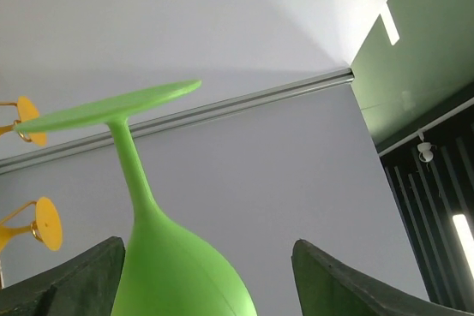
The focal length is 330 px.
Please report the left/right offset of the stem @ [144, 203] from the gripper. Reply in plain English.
0.027m to the left.
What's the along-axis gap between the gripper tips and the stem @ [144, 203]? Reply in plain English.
The stem @ [144, 203] is 0.018m ahead.
